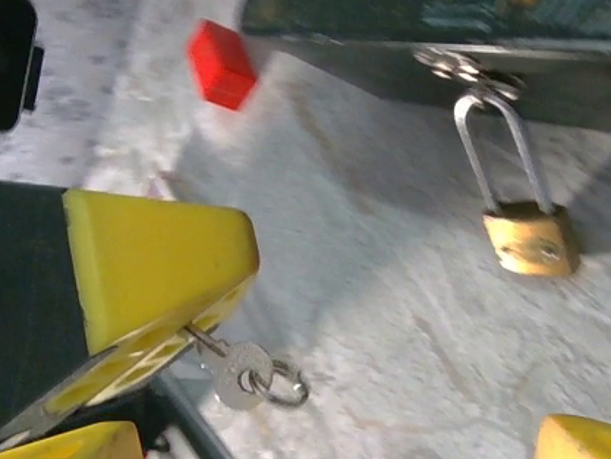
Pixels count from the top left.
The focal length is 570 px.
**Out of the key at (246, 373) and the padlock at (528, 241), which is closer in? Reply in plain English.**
The key sits closer.

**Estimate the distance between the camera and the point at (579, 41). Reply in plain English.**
About 0.127 meters from the camera.

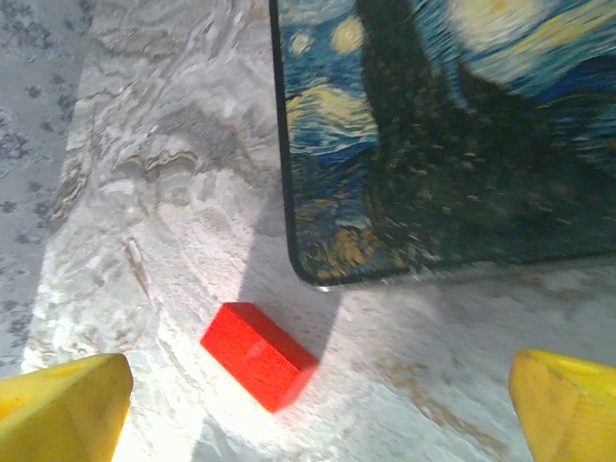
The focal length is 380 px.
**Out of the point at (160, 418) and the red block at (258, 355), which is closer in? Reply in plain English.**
The red block at (258, 355) sits closer.

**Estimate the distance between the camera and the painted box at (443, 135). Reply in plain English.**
About 0.130 meters from the camera.

